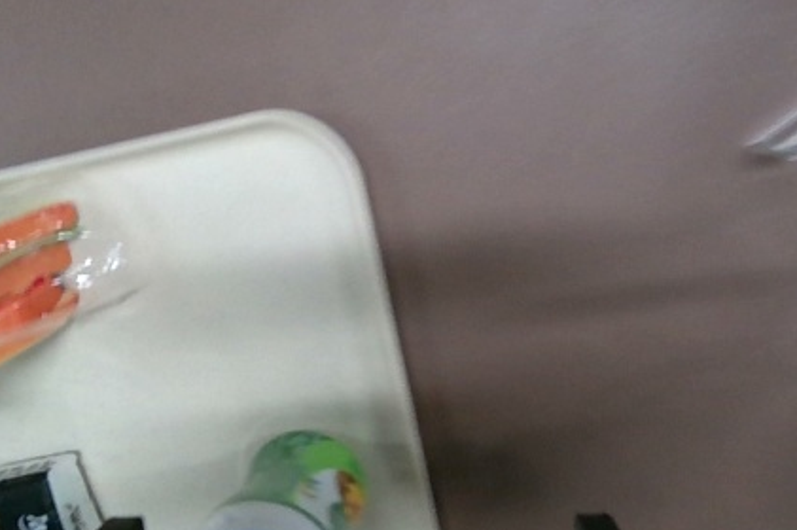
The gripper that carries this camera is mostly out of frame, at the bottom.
(1) Looking down the gripper's axis, how far ahead of the tips is the tray located at (256,332)? A rough figure will do. Say it as you would aloud.
Solution: one hundred fifty millimetres
(2) How far to the left or right of where the gripper is pointing is the tray located at (256,332)? A rough figure will do. Say it as you would aloud.
Solution: left: fifty-six millimetres
(3) In the picture from the camera on the wrist, what's the up/down difference between the tray located at (256,332) and the gripper's direction line? A rough figure will do. Say it as you would aloud.
Solution: up: nine millimetres
